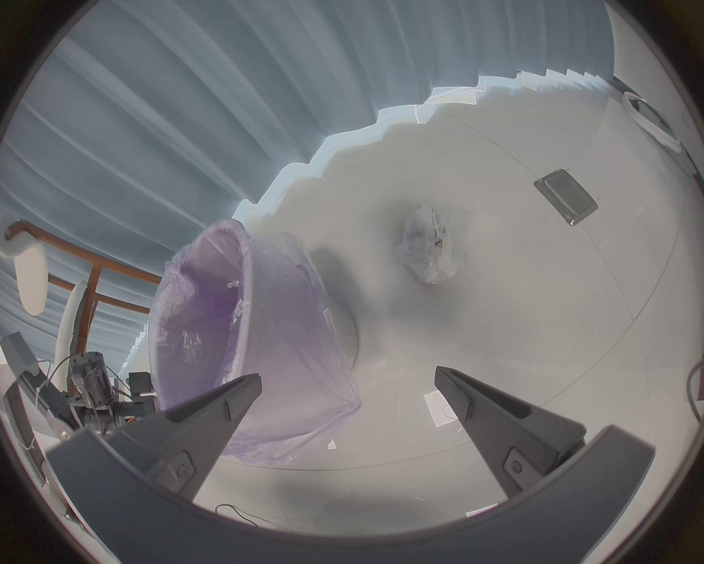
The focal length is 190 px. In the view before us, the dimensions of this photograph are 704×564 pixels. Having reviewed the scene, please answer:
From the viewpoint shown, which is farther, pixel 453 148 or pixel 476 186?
pixel 453 148

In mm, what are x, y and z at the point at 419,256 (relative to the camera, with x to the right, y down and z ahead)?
(105, -39, 280)

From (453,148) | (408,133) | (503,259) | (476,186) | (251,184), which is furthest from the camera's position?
(251,184)

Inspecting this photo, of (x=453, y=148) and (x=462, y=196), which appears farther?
(x=453, y=148)

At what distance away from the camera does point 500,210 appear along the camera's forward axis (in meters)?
0.28

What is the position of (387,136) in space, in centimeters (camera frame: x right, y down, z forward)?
(10.7, -42.4, 46.7)

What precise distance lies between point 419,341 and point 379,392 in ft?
0.35

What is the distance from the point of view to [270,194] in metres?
0.59

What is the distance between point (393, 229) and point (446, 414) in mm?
335

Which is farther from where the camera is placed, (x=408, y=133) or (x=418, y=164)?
(x=408, y=133)

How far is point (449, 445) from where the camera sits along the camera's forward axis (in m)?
0.21

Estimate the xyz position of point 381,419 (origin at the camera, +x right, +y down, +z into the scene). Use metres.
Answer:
(0.049, 0.221, 0.262)

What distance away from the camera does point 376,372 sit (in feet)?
0.96

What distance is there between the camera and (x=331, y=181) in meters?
0.49

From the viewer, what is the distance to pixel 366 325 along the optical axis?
0.33m

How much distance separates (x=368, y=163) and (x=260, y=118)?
33.1 centimetres

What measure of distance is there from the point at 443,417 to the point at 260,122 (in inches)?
30.70

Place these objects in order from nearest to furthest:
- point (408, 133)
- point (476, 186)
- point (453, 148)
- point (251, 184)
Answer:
point (476, 186) < point (453, 148) < point (408, 133) < point (251, 184)

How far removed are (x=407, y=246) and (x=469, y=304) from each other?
13.5 cm

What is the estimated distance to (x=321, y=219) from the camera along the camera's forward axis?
0.46 meters

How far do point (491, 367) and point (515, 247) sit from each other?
0.20 meters

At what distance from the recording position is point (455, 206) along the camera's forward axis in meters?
0.32

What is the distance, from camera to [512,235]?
0.26 m
